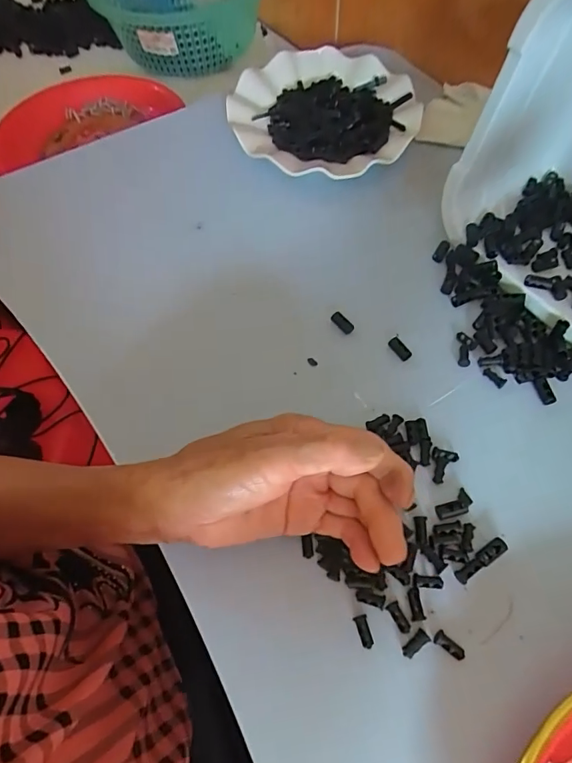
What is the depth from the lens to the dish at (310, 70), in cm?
43.7
